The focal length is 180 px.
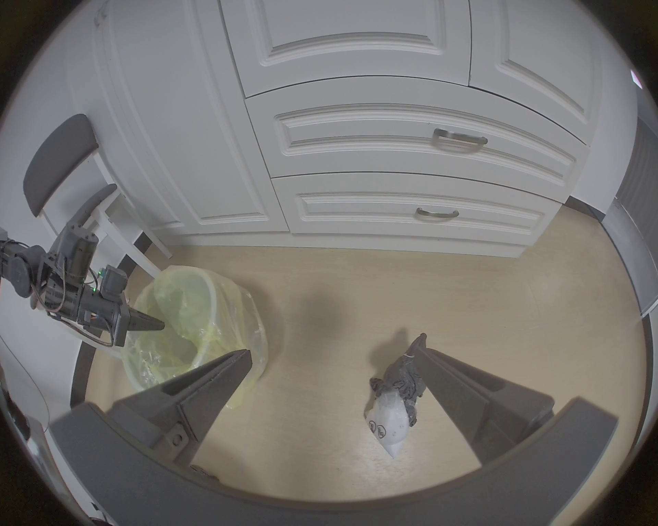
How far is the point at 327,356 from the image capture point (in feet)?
1.252

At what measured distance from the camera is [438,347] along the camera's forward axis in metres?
0.354

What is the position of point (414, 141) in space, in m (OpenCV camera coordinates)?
(0.158, -0.225, 0.270)

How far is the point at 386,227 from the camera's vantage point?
457 mm

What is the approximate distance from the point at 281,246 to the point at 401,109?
0.517 meters

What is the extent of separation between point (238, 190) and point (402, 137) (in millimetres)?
412

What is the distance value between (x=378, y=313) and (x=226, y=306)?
0.344 meters

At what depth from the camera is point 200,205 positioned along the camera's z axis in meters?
0.480

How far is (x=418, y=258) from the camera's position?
0.513m

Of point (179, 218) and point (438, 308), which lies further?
point (179, 218)

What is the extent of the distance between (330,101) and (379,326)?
479 mm

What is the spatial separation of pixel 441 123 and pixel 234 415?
74.3 centimetres

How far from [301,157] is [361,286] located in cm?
35.3

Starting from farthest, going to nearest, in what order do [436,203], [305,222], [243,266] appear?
[243,266] > [305,222] > [436,203]

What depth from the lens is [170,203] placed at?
0.482 m

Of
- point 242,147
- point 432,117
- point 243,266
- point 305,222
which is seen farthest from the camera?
point 243,266

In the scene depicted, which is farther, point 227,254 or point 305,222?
point 227,254

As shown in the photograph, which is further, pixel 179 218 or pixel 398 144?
pixel 179 218

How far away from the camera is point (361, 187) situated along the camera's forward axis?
375 mm

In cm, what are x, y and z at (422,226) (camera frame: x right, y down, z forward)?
(24.4, -9.6, 43.0)

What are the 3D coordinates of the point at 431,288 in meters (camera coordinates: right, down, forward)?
(0.284, 0.070, 0.448)

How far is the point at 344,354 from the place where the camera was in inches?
14.92

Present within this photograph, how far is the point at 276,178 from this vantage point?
38.4 cm
